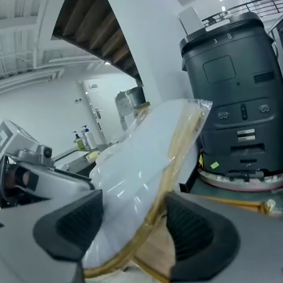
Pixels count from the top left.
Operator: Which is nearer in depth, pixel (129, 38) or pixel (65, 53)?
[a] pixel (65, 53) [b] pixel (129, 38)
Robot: b
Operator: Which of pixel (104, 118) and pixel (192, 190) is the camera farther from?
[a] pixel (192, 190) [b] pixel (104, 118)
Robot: b
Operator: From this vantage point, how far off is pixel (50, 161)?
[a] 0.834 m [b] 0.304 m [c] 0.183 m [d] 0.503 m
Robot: c
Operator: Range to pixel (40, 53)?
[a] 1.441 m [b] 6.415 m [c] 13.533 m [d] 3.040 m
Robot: a
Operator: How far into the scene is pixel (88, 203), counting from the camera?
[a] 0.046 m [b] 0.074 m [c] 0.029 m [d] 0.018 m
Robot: b
